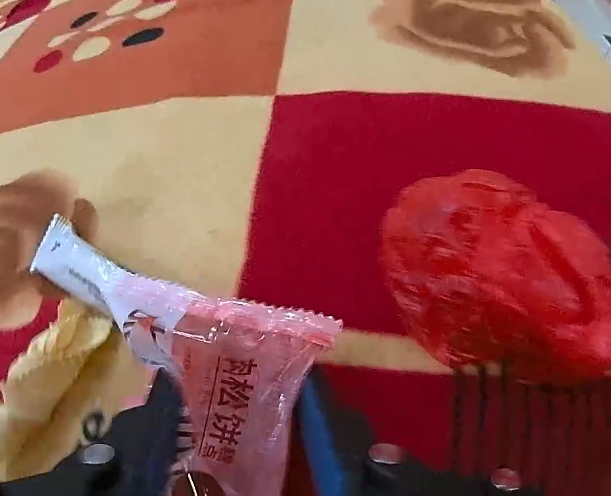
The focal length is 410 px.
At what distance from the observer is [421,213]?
0.373ft

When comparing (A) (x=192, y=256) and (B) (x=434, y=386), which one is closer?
(B) (x=434, y=386)

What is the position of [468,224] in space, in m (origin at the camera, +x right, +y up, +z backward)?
(0.044, 0.007, -0.103)

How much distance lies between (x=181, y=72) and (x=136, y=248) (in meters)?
0.13

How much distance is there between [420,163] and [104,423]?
16.7cm

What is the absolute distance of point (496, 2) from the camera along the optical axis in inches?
9.53

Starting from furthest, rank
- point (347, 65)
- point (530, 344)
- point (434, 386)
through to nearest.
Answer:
point (347, 65) → point (434, 386) → point (530, 344)

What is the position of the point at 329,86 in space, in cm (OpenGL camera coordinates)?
(1.5, 8.5, -20.5)

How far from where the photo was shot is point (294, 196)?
0.555 feet

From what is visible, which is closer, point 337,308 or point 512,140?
point 337,308

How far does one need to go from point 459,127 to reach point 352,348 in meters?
0.12

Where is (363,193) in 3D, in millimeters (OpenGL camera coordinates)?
(24, 22, -166)

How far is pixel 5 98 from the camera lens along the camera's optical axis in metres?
0.27

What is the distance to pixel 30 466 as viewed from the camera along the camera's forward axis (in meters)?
0.12

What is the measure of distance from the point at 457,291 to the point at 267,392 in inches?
2.31

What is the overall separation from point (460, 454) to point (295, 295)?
8.0cm

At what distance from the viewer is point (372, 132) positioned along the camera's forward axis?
7.23 inches

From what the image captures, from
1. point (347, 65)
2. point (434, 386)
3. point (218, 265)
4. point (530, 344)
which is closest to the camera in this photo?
point (530, 344)

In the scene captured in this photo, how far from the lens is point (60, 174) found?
20.1 cm

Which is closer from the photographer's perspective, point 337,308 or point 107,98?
point 337,308

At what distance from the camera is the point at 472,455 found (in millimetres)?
112

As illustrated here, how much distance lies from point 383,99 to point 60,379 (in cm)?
19.5

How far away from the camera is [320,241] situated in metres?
0.16
